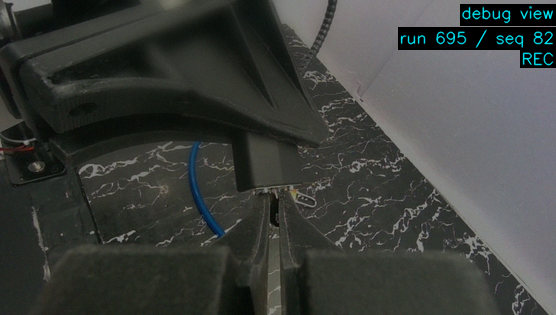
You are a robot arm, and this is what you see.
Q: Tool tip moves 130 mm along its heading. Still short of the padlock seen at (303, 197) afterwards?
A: yep
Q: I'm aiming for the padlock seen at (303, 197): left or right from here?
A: The padlock seen at (303, 197) lies to the gripper's right.
